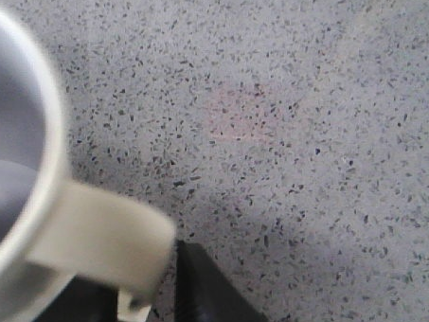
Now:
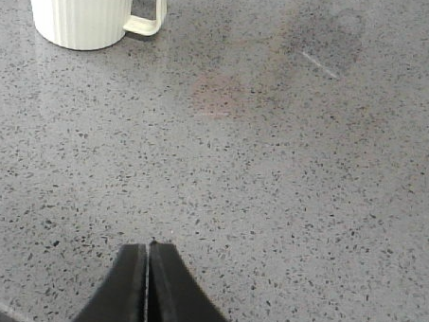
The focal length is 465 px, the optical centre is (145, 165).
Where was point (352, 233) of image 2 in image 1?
out of view
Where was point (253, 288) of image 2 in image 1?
out of view
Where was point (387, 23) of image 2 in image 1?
out of view
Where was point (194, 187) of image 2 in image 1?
out of view
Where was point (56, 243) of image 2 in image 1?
out of view
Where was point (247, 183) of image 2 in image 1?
out of view
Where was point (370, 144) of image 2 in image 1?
out of view
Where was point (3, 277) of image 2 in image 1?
out of view
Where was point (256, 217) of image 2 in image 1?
out of view
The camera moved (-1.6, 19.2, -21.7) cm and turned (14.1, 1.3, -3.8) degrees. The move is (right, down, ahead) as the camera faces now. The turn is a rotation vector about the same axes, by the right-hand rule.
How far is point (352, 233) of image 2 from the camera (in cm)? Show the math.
Same point in image 1: out of view, so can't triangulate
Estimated depth ≈ 27.3 cm
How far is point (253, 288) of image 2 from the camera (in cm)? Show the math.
Same point in image 1: out of view, so can't triangulate
Estimated depth ≈ 24.3 cm
